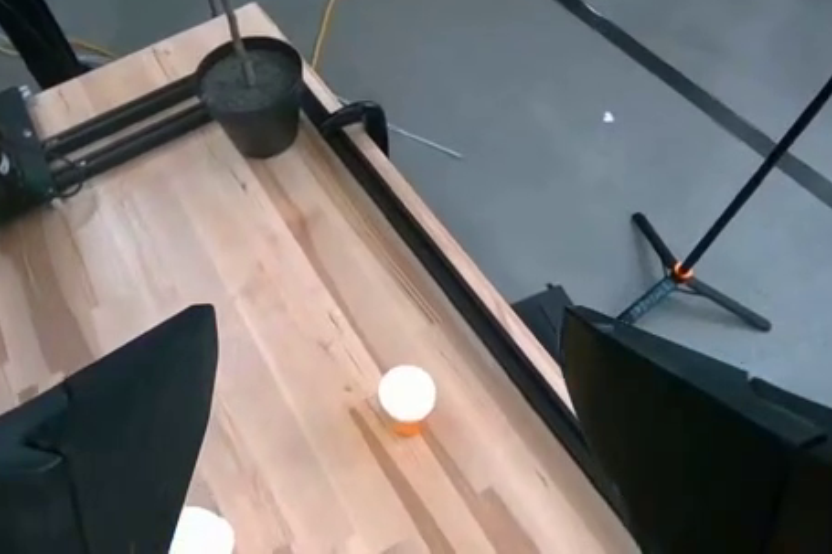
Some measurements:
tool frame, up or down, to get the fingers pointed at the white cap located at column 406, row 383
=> down
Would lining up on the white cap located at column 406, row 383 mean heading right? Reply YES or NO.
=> YES
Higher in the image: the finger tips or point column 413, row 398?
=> the finger tips
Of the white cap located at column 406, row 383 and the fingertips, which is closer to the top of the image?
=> the fingertips
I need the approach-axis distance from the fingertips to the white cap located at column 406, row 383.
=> 30.7 centimetres
